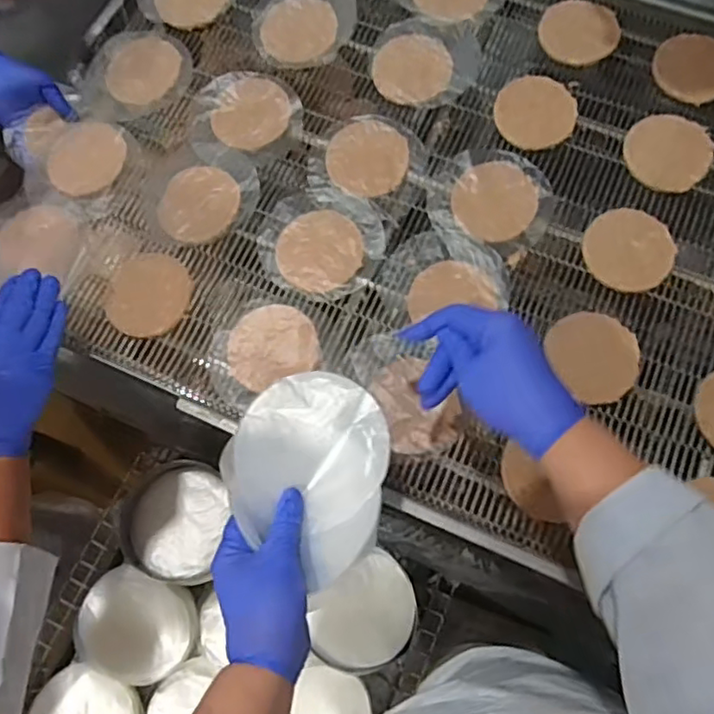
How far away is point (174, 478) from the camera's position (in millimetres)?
797

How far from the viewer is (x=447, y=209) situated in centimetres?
62.7

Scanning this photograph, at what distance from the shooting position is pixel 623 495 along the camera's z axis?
0.382 meters

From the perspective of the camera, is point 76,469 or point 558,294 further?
point 76,469

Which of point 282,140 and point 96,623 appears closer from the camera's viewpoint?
point 282,140

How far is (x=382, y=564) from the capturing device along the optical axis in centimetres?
74.5

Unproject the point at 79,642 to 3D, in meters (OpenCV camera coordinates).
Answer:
(-0.335, 0.345, 0.756)

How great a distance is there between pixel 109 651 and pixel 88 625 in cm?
4.0

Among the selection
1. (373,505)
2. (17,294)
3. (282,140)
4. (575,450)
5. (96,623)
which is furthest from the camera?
(96,623)

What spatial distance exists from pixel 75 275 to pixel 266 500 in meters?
0.312

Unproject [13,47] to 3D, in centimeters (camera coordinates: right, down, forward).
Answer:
(-52.9, -47.6, 95.8)

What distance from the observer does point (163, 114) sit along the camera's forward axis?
2.211ft

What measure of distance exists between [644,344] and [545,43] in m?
0.358

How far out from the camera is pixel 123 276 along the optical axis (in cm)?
61.9

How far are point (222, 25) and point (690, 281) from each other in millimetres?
575

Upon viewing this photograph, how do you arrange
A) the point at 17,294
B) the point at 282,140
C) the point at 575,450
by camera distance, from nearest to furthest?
the point at 575,450 → the point at 17,294 → the point at 282,140

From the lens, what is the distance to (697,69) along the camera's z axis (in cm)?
63.9

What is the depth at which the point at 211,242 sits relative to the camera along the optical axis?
62.7cm

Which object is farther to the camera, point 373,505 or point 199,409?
point 199,409

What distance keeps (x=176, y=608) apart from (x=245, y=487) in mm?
397

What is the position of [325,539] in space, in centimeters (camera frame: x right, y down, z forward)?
(-2.4, 13.6, 46.7)

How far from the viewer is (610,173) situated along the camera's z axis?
2.102 ft

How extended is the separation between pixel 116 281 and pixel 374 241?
0.845 ft
